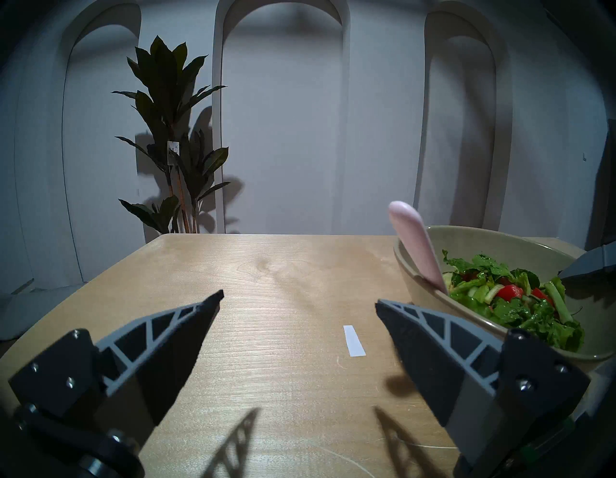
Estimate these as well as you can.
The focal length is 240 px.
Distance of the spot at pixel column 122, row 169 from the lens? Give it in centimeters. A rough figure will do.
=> 156 centimeters
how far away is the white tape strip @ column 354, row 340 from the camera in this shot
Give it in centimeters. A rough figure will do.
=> 23 centimeters
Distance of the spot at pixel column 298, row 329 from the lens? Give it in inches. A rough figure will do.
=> 10 inches
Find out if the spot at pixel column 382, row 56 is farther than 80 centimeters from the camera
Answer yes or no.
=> yes
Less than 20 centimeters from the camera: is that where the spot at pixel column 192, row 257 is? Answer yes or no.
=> no
